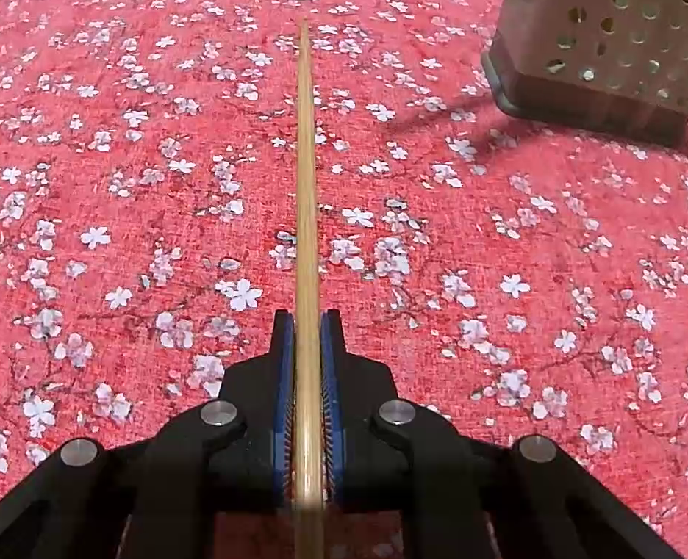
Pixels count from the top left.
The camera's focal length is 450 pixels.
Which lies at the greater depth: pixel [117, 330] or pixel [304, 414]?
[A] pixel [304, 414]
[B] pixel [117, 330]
B
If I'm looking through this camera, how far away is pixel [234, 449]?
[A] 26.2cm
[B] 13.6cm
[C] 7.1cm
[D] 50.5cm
C
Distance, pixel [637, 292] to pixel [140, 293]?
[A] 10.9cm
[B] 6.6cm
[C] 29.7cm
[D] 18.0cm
D
